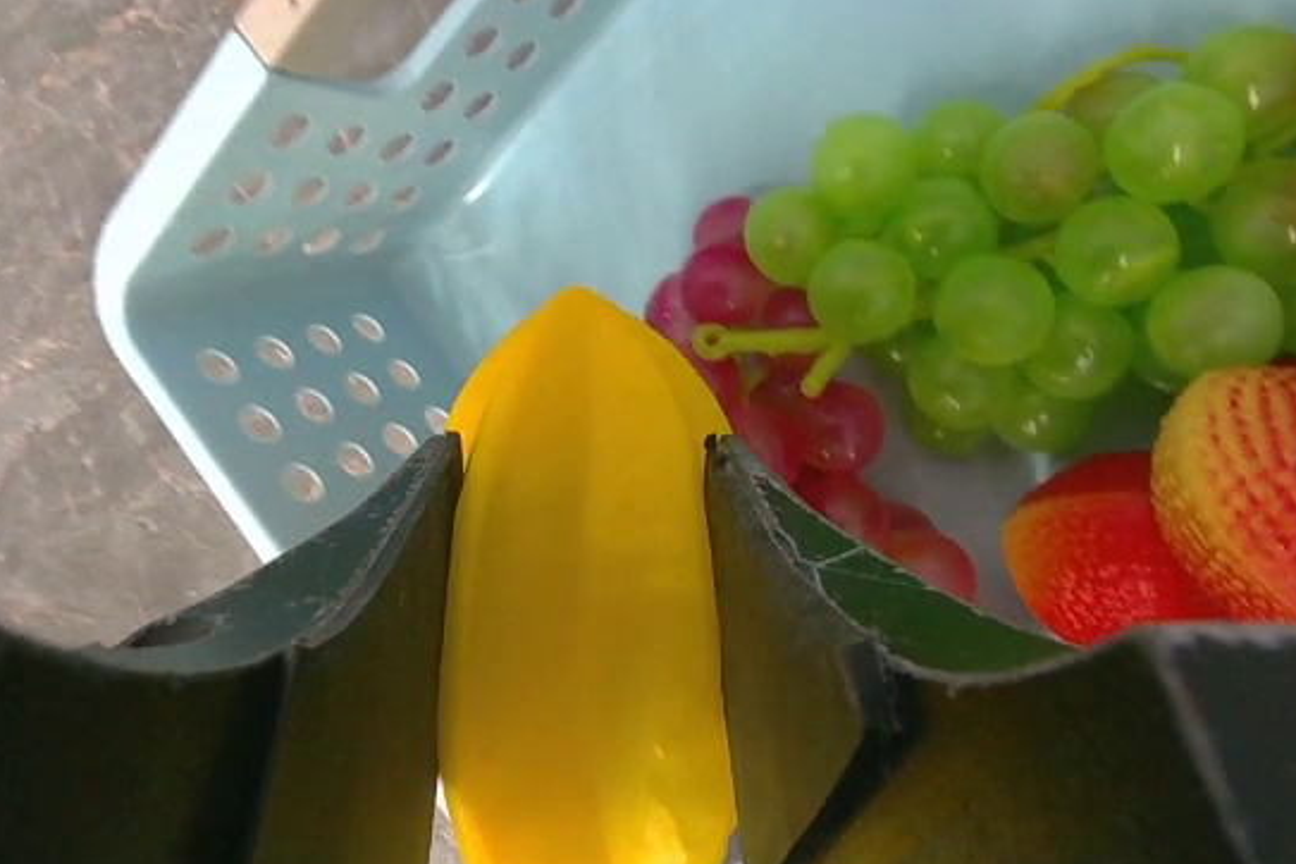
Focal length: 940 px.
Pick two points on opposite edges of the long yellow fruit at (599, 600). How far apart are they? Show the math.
Actual size ≈ 3.5 cm
Edge pixels: (449, 603), (711, 598)
Size in pixels = sqrt((711 - 449)^2 + (603 - 598)^2) = 262 px
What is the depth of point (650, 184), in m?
0.214
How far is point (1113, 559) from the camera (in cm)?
14.6
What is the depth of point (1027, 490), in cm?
18.2
